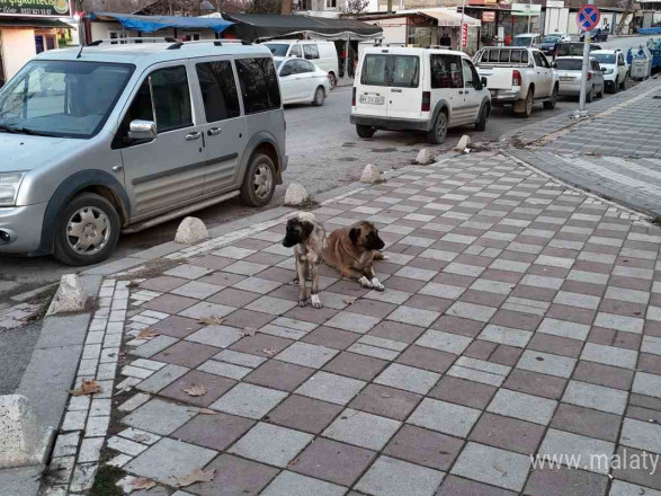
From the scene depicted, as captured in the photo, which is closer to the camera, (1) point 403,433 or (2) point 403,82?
(1) point 403,433

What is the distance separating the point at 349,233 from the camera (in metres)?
5.98

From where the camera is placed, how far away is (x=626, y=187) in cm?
1003

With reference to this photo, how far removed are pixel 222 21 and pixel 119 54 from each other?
1011 inches

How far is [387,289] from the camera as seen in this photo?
19.6 ft

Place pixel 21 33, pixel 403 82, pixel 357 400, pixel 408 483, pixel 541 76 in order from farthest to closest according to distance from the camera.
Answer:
pixel 21 33
pixel 541 76
pixel 403 82
pixel 357 400
pixel 408 483

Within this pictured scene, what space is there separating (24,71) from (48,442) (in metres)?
5.16

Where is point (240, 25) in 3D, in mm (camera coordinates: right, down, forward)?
(-4033, -9959, 31281)

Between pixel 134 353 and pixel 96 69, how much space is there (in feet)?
12.3

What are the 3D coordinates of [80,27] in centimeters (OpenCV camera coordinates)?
(-885, -779, 2477)

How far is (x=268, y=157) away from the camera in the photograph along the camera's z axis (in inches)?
360

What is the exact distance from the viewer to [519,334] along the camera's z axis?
16.6ft

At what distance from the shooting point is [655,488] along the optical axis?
330 centimetres

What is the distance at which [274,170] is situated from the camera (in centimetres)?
933

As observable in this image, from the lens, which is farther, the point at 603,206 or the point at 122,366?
the point at 603,206

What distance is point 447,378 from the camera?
4.39 meters

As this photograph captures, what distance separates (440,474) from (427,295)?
252 cm

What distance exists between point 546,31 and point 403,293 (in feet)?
253

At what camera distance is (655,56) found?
40.1 metres

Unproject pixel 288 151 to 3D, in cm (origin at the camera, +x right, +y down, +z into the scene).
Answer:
(-82, -190, 1381)

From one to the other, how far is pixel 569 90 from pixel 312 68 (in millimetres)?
9241

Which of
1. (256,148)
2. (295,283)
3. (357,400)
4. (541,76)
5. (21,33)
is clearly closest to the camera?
(357,400)

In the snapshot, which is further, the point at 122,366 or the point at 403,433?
the point at 122,366
